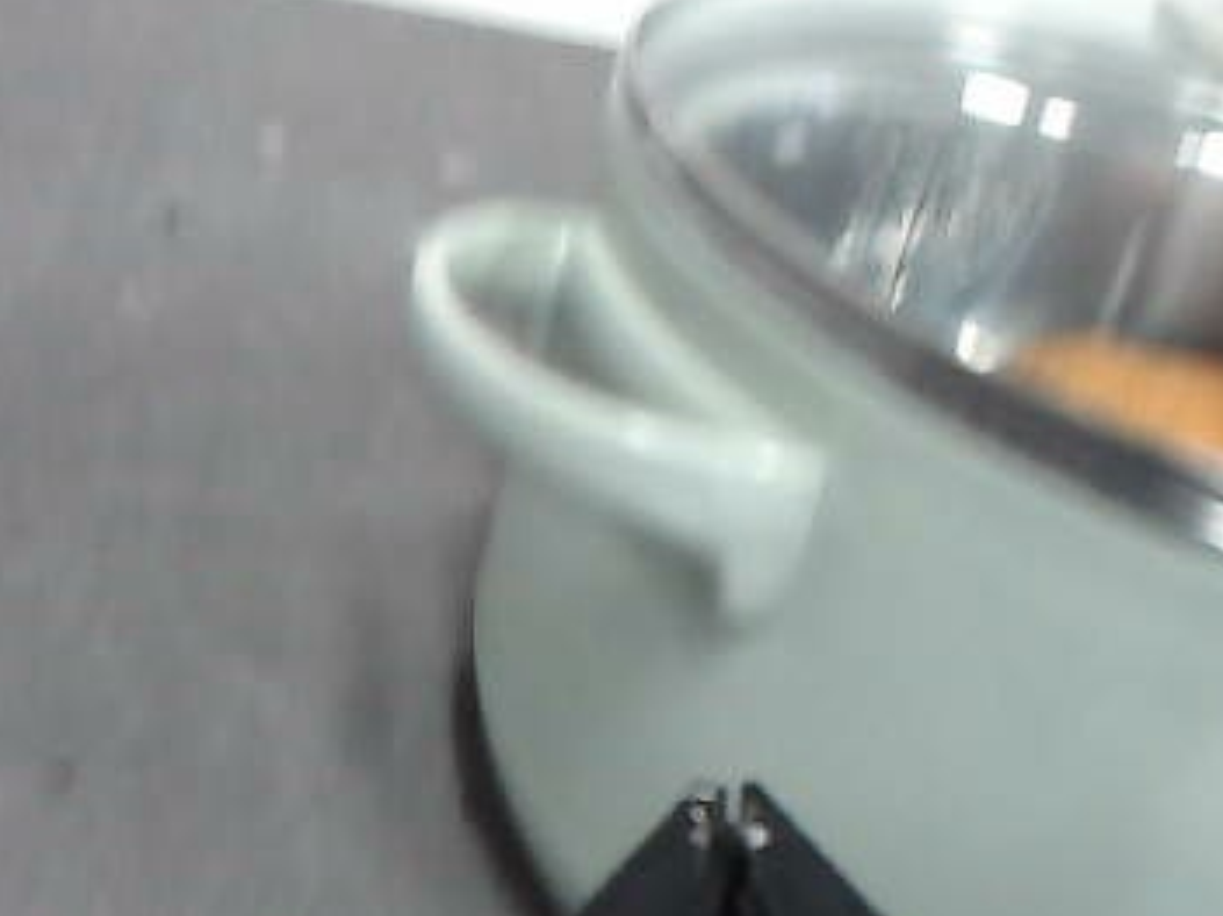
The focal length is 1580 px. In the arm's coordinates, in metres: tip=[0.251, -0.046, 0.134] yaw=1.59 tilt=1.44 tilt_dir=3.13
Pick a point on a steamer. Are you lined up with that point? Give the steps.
Steamer: at (1050, 729)
Going straight down, the gripper lands: below the image
Gap right in the image ≈ 0.042 m
Gap up in the image ≈ 0.047 m
Image right, in the arm's axes = (cos(yaw), sin(yaw)) = (cos(1.59), sin(1.59)) = (-0.019, 1.000)
Image up, in the arm's axes = (-sin(yaw), cos(yaw)) = (-1.000, -0.019)
Move = gap right · image right + gap up · image up = 0.042 · (-0.019, 1.000) + 0.047 · (-1.000, -0.019) = (-0.048, 0.041) m
Goal = tip + move = (0.251, -0.046) + (-0.048, 0.041) = (0.203, -0.005) m
Length of the move = √((-0.048)² + 0.041²) = 0.063 m
Lined up (within 0.02 m)? 0.063 ≥ 0.02, so no
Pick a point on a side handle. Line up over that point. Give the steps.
Side handle: at (594, 395)
Going straight down, the gripper lands: below the image
Gap right in the image ≈ -0.017 m
Gap up in the image ≈ 0.090 m
Image right, in the arm's axes = (cos(yaw), sin(yaw)) = (cos(1.59), sin(1.59)) = (-0.019, 1.000)
Image up, in the arm's axes = (-sin(yaw), cos(yaw)) = (-1.000, -0.019)
Move = gap right · image right + gap up · image up = -0.017 · (-0.019, 1.000) + 0.090 · (-1.000, -0.019) = (-0.090, -0.019) m
Goal = tip + move = (0.251, -0.046) + (-0.090, -0.019) = (0.161, -0.065) m
Length of the move = √((-0.090)² + (-0.019)²) = 0.092 m
Lined up before moving (within 0.02 m)? 0.092 ≥ 0.02, so no
